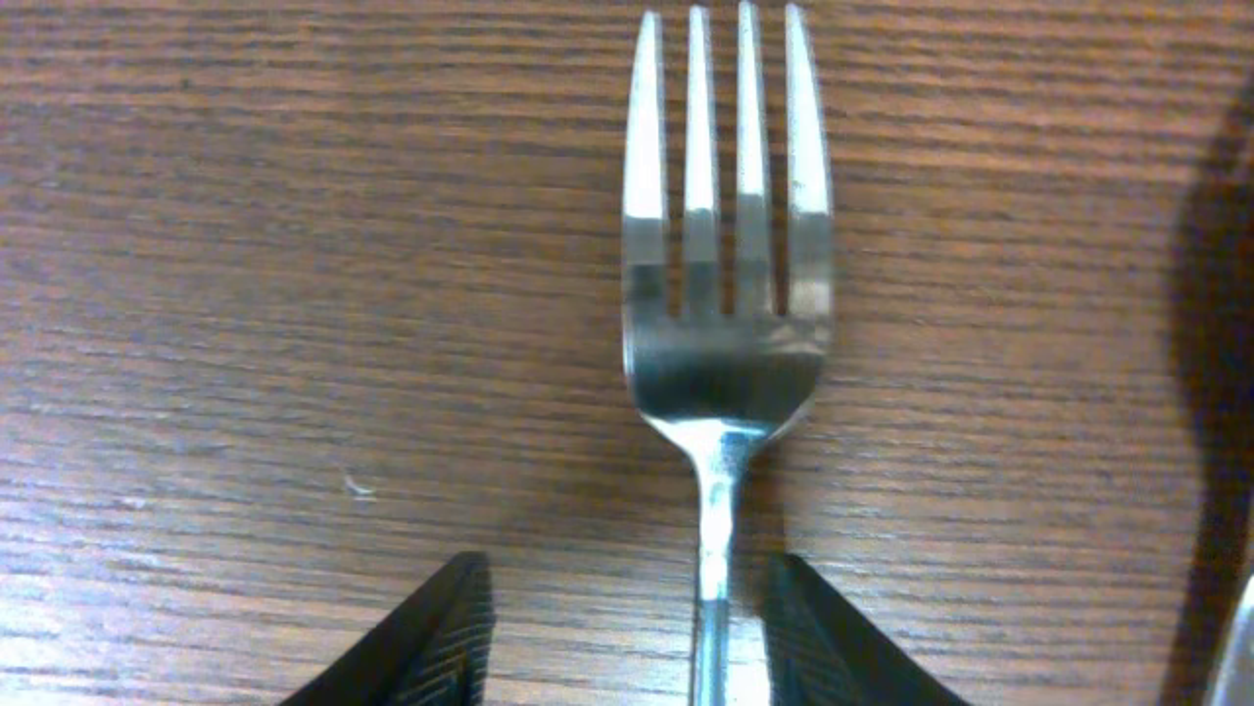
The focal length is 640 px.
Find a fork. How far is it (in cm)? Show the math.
Pixel: (725, 369)
Endpoints: (624, 353), (823, 353)
Apparent span = 823 - 624 = 199 px
Actual span ~ 2.8 cm
Distance from the camera = focal length * actual span / apparent span = 640 * 2.8 / 199 = 9.0 cm
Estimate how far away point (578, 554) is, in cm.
9.8
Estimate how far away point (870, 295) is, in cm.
9.2
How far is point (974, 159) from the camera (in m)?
0.090
